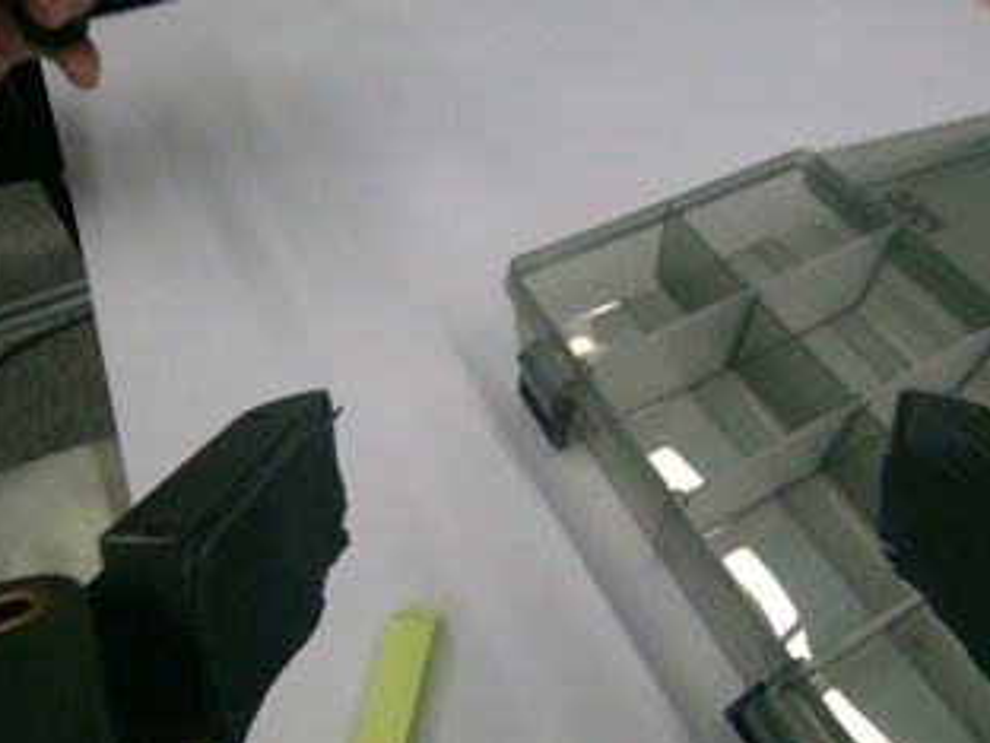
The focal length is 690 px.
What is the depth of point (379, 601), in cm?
20.5
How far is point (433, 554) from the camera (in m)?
0.214
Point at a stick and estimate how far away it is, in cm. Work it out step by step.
Location: (401, 681)
Opposite edges: (373, 680), (423, 691)
Size in pixels = √((423 - 373)² + (691 - 680)²) = 51 px
Physical size ≈ 1.4 cm
Distance = focal length × physical size / size in pixels = 690 × 1.4 / 51 = 18.9 cm
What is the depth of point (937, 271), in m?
0.234
